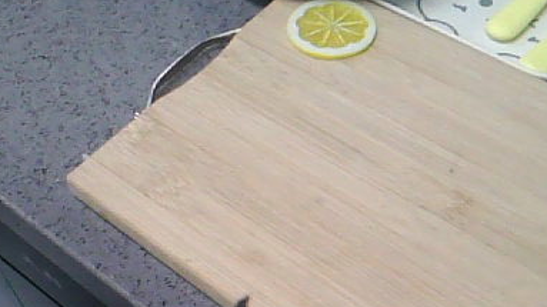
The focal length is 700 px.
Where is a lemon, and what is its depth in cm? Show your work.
Pixel: (327, 27)
Endpoints: (287, 28), (376, 28)
Size in pixels = 376 − 287 = 89 px
Physical size ≈ 5.8 cm
Depth = focal length × physical size ÷ size in pixels = 700 × 5.8 ÷ 89 = 45.6 cm
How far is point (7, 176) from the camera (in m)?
0.428
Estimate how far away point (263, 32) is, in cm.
47.2
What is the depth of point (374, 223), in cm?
38.1
